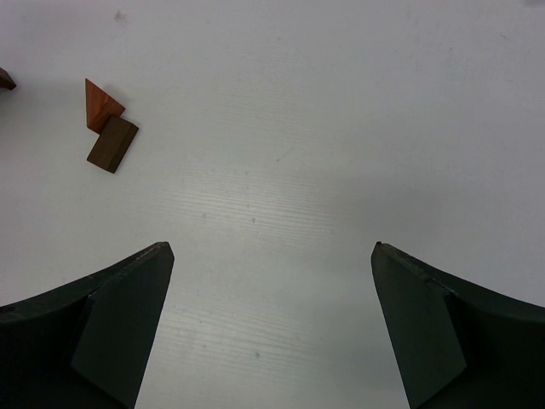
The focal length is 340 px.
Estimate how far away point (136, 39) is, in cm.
39.9
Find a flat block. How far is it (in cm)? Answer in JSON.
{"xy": [113, 142], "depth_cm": 36.6}
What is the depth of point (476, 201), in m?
0.32
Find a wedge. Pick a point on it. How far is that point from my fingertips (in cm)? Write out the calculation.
Where the fingertips would meet: at (269, 250), depth: about 14.9 cm
Wedge: at (100, 102), depth: about 35.9 cm
Forward = object depth - fingertip depth = 35.9 - 14.9 = 21.0 cm
Right of the fingertips: about -18.2 cm
Down from the fingertips: about -12.9 cm
Distance = sqrt(forward^2 + right^2 + down^2) = sqrt(21.0^2 + (-18.2)^2 + (-12.9)^2) = 30.6 cm
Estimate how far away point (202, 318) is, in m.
0.34
